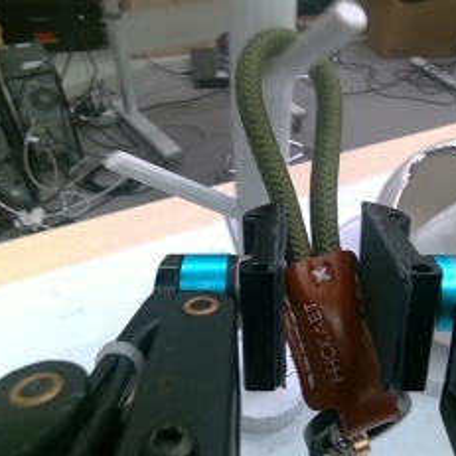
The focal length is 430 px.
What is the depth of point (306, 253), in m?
0.109
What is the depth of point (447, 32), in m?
2.535
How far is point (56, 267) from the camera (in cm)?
32.4
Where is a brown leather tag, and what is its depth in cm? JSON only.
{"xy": [328, 340], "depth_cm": 9.5}
